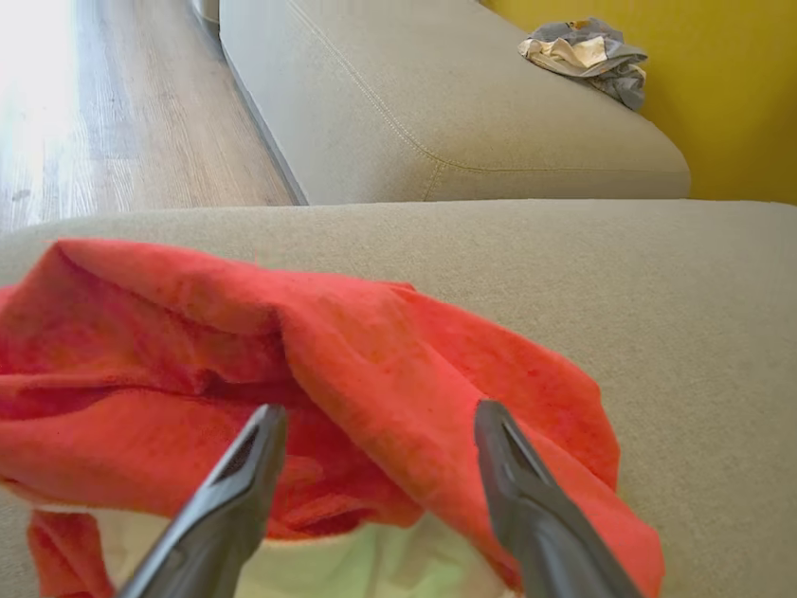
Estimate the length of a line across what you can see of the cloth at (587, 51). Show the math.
True span: about 18.7 cm
Opposite edges: (538, 28), (644, 78)
Span in pixels = sqrt((644 - 538)^2 + (78 - 28)^2) = 117 px
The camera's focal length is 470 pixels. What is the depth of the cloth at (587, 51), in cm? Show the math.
Distance from the camera = focal length * true span / span in pixels = 470 * 18.7 / 117 = 75.1 cm
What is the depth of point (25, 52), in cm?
122.1
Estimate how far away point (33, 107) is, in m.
1.055
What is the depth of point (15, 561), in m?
0.190
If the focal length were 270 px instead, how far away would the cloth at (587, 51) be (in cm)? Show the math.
Distance from the camera = focal length * true span / span in pixels = 270 * 18.7 / 117 = 43.2 cm
